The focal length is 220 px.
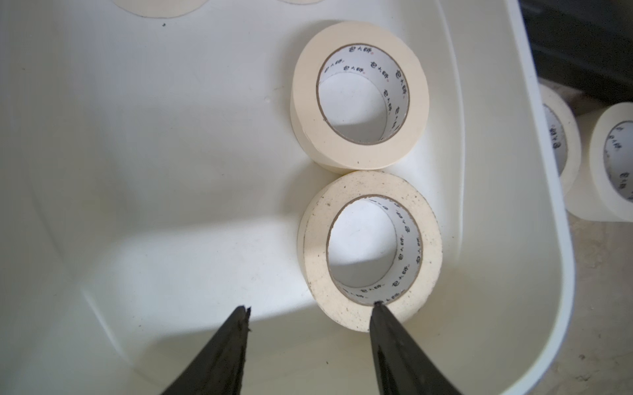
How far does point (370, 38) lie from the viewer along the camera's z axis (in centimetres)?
18.5

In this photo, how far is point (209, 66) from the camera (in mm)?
197

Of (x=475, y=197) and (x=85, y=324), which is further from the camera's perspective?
(x=475, y=197)

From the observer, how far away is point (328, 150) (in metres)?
0.174

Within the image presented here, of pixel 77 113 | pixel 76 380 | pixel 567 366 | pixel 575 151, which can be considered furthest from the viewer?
pixel 567 366

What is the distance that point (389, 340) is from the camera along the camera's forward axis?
0.079 meters

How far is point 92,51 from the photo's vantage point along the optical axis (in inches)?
7.12

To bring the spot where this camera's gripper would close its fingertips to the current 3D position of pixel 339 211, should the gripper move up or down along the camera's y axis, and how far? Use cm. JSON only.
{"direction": "up", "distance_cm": 3.8}

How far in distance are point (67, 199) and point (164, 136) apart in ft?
0.241

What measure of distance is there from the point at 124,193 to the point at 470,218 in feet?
0.957

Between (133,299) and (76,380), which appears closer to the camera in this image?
(76,380)

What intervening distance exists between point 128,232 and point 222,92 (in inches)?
5.26

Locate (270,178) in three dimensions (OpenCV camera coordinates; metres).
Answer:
(-0.039, -0.013, 0.200)

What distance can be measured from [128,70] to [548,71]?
0.415m

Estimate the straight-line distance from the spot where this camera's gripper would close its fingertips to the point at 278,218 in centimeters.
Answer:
11.2

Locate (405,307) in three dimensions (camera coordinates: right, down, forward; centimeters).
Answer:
(7.2, 8.4, 17.5)

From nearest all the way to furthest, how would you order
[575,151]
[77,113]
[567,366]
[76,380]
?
1. [76,380]
2. [77,113]
3. [575,151]
4. [567,366]

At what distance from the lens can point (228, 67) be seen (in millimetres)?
200

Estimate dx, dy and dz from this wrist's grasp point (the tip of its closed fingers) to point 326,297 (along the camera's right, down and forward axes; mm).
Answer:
(9, 21, 70)

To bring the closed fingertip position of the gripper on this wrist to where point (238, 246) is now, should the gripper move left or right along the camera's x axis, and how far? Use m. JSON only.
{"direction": "left", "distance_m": 0.066}

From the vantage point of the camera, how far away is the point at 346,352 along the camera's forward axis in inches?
7.29

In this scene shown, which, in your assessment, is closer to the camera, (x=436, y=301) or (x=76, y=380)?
(x=76, y=380)

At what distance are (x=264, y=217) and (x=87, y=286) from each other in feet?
0.409

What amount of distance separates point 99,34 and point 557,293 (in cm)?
38.0

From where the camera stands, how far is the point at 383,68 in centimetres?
20.0

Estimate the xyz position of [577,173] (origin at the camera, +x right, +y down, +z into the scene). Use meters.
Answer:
(0.256, -0.018, 0.215)

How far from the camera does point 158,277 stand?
180 mm
